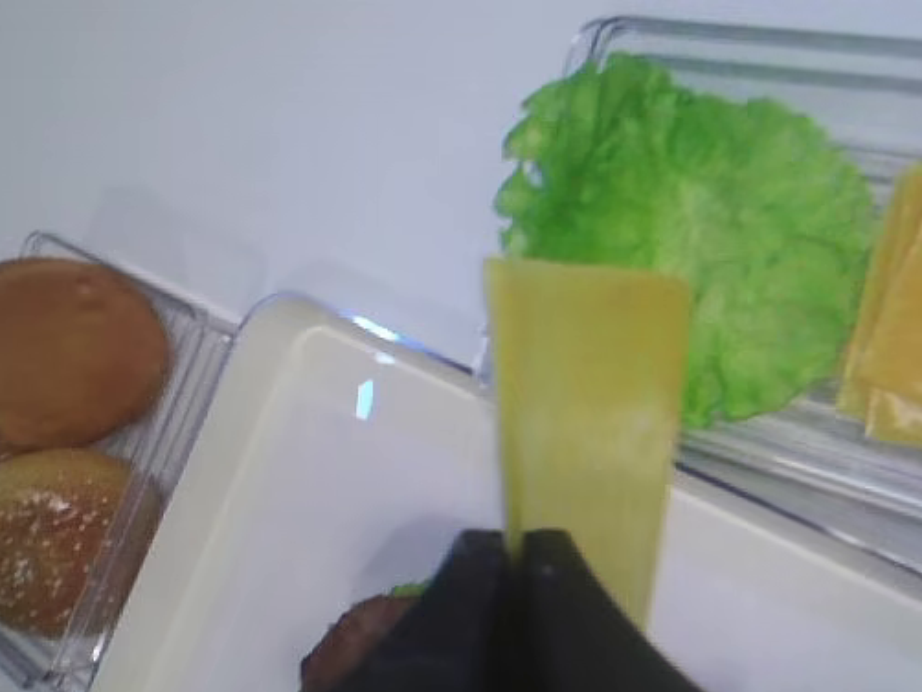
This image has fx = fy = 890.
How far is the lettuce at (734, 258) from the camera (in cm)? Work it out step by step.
True size ≈ 12.8 cm
Edge pixels: (551, 83), (838, 357)
Size in pixels = √((838 − 551)² + (357 − 83)²) = 397 px
Depth = focal length × true size ÷ size in pixels = 890 × 12.8 ÷ 397 = 28.7 cm
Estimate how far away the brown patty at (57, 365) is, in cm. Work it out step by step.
True size ≈ 8.9 cm
Edge pixels: (57, 259), (57, 445)
Size in pixels = 445 − 259 = 186 px
Depth = focal length × true size ÷ size in pixels = 890 × 8.9 ÷ 186 = 42.6 cm
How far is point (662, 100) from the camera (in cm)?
31.4
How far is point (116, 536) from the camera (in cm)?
41.1
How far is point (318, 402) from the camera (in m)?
0.424
